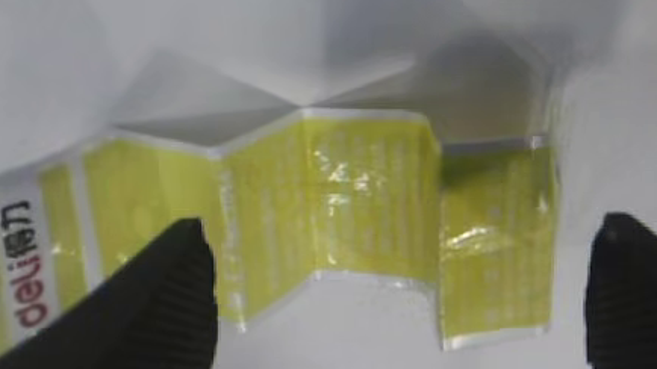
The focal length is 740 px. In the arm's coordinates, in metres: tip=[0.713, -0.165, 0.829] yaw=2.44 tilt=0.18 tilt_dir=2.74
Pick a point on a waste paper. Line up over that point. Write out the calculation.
Waste paper: at (312, 195)
Spot straight below the gripper: (373, 161)
Offset right in the image ≈ -0.011 m
Offset up in the image ≈ -0.008 m
Image right, in the arm's axes = (cos(yaw), sin(yaw)) = (cos(2.44), sin(2.44)) = (-0.764, 0.645)
Image up, in the arm's axes = (-sin(yaw), cos(yaw)) = (-0.645, -0.764)
Move = offset right × image right + offset up × image up = -0.011 × (-0.764, 0.645) + (-0.008) × (-0.645, -0.764) = (0.014, -0.001) m
New position = tip + move = (0.713, -0.165) + (0.014, -0.001) = (0.727, -0.166) m
Distance to move = √(0.014² + (-0.001)²) = 0.014 m
Lined up before moving (within 0.02 m)? 0.014 < 0.02, so yes
